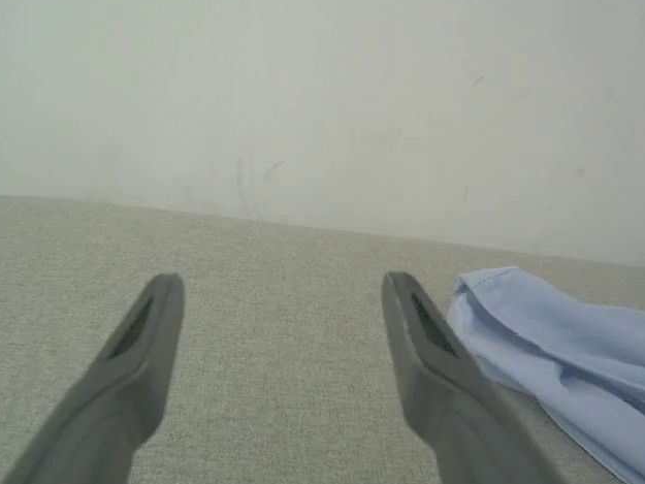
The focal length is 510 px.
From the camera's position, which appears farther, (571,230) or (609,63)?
(571,230)

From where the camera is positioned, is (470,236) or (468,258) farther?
(470,236)

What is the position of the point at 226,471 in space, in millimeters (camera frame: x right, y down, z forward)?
(-42, 99, 222)

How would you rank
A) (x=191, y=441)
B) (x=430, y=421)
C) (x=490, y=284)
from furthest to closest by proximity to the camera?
(x=490, y=284), (x=191, y=441), (x=430, y=421)

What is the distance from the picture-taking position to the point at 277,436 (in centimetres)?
24.0

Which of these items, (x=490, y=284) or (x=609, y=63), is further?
(x=609, y=63)

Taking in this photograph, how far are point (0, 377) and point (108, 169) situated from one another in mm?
366

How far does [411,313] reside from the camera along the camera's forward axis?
0.092 metres

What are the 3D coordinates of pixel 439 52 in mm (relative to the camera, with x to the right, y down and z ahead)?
(118, -194, 516)

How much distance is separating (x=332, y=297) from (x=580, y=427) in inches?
6.21

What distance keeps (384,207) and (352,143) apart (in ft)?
0.305

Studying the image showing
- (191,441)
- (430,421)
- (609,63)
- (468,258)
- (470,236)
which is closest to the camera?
(430,421)

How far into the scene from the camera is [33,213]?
1.332ft

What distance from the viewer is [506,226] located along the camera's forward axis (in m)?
0.638

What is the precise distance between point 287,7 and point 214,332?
34.0 cm

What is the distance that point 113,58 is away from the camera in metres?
0.503

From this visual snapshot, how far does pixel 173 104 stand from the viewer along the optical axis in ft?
1.750

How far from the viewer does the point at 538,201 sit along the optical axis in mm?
622

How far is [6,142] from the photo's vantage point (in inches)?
21.48

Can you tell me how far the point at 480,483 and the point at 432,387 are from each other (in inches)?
0.63

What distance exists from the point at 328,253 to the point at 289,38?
0.236 meters

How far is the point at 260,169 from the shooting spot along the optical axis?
581 mm

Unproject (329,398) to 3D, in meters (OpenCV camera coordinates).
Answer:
(0.003, 0.080, 0.265)
